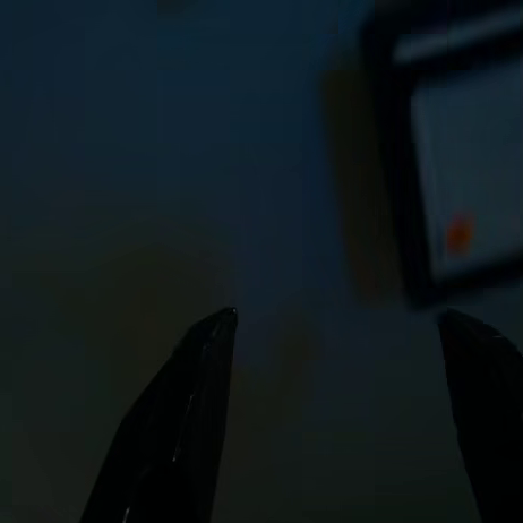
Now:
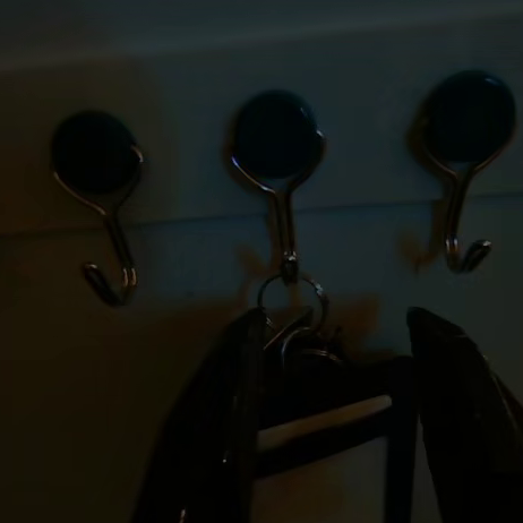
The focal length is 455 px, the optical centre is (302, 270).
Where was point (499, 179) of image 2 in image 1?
out of view
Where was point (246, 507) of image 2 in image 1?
on the gripper
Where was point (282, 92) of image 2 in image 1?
out of view
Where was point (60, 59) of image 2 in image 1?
out of view
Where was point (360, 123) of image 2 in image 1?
out of view
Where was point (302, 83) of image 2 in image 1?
out of view
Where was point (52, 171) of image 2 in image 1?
out of view
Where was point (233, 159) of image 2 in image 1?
out of view
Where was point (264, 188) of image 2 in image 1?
out of view
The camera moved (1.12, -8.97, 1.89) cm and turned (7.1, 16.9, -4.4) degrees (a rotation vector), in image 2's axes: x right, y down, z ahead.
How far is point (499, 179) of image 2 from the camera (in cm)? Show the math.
In image 1: out of view, so can't triangulate
Depth: about 11.1 cm
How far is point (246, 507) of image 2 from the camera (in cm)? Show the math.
In image 1: it moves with the camera, so can't triangulate
Depth: about 7.3 cm
